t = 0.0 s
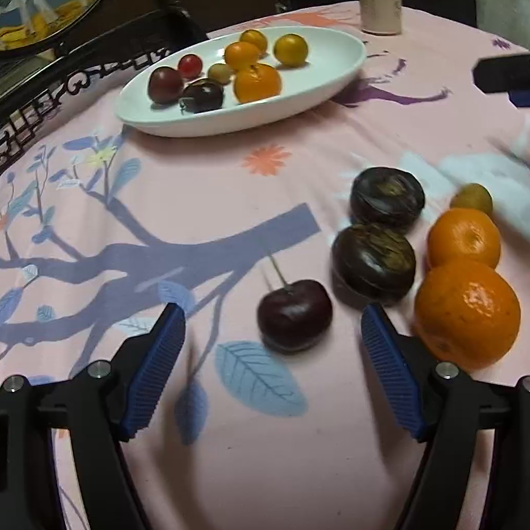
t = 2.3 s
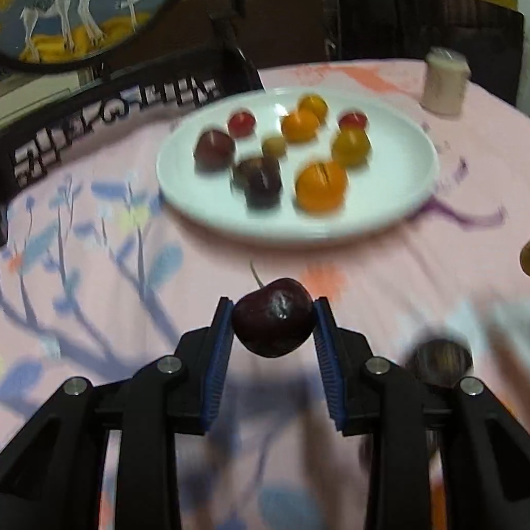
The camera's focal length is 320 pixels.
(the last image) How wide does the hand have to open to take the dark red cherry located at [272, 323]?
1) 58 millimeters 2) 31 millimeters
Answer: 2
